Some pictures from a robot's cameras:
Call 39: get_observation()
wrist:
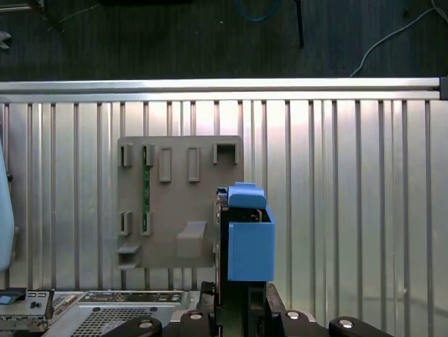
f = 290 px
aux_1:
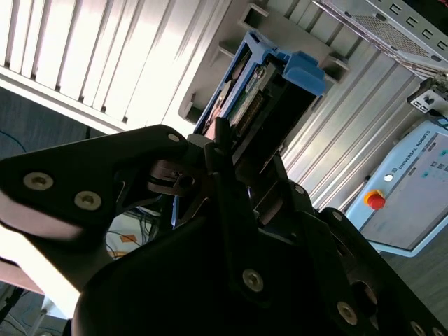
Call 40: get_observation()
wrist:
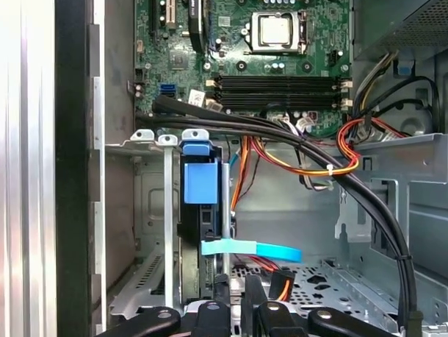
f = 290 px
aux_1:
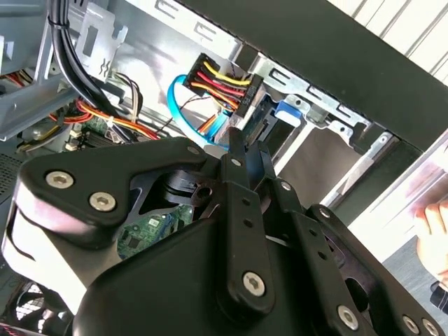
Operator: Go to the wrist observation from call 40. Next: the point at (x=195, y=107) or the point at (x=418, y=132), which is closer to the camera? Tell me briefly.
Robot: The point at (x=195, y=107), it seems.
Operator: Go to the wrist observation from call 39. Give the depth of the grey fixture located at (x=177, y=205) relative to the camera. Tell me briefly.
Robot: Around 18.7 inches.
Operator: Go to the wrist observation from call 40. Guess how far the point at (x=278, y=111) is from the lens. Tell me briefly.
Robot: It's about 12.7 inches away.
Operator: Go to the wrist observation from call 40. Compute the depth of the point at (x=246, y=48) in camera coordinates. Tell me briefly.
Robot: About 12.9 inches.
